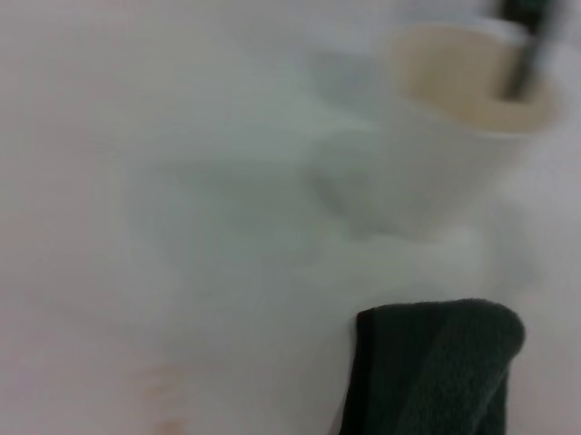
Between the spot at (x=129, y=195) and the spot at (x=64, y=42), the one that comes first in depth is the spot at (x=129, y=195).
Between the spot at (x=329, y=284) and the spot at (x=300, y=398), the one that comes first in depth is the spot at (x=300, y=398).
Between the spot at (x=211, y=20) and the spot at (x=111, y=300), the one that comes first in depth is the spot at (x=111, y=300).
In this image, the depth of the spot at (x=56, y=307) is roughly 22.4 cm.
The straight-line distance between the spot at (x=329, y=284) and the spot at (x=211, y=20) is 20.3 cm.
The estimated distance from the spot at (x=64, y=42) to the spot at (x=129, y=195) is 12.0 cm.
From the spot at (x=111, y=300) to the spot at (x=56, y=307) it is 2.1 cm.
